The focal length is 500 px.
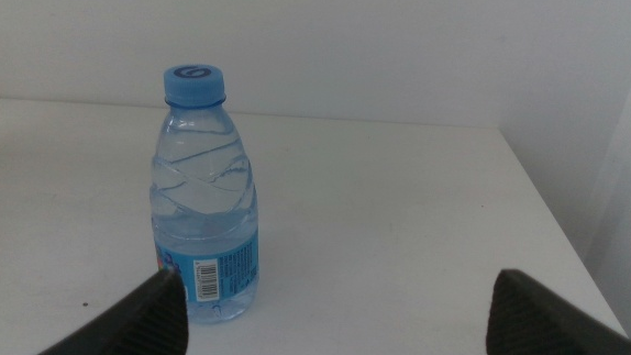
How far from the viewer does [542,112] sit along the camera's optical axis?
0.635m

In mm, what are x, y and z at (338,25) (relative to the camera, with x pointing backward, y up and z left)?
(-590, 180, -27)

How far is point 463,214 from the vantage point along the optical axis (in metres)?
0.477

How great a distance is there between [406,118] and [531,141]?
0.550 ft

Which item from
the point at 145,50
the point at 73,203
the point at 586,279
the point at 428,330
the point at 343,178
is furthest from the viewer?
the point at 145,50

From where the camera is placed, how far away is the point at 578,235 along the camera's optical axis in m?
0.710

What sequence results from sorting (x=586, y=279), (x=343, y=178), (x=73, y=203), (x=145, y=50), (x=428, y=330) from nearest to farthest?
1. (x=428, y=330)
2. (x=586, y=279)
3. (x=73, y=203)
4. (x=343, y=178)
5. (x=145, y=50)

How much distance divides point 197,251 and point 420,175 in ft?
1.003

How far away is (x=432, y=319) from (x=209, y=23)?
428 mm

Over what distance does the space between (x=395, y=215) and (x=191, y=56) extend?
33.3cm

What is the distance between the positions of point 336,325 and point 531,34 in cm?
43.1

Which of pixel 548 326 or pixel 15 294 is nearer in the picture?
pixel 548 326

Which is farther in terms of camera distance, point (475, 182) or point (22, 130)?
point (22, 130)

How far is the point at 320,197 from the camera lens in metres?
0.484

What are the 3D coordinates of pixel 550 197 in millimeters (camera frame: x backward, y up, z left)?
(-701, -28, -328)

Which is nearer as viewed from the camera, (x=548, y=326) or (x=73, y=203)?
(x=548, y=326)

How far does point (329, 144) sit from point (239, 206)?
0.962 ft

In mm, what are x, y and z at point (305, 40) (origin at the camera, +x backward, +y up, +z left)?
(-601, 166, 13)

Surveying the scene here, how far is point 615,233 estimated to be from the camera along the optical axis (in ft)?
2.058

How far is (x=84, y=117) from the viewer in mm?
612

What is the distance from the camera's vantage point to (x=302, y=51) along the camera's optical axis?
60.8cm

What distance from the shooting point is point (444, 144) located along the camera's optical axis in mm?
605

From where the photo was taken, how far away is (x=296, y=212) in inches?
18.08
